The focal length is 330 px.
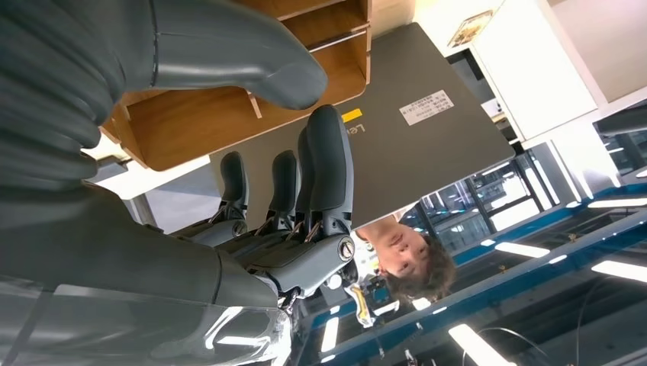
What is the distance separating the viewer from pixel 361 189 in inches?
15.63

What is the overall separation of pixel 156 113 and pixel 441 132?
0.32 meters

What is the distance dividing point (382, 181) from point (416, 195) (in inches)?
1.68

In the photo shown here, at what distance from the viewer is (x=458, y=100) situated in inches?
16.44

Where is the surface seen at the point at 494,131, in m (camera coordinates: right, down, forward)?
(0.206, -0.067, 0.394)

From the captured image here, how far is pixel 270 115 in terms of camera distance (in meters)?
0.27

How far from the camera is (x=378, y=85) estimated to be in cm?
44.5

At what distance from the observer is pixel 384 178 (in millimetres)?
397

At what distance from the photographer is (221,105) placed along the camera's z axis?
0.27 meters

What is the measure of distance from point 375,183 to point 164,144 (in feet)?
0.77

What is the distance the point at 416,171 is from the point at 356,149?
0.255 ft

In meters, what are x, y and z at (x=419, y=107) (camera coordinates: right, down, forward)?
(0.124, -0.102, 0.423)

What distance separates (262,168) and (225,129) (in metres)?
0.18

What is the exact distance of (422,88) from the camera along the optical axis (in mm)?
433

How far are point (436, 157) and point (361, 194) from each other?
0.10 metres

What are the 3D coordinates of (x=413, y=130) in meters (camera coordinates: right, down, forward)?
(0.115, -0.072, 0.413)

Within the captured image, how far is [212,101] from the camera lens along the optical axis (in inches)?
10.59

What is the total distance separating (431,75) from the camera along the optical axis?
0.44 meters
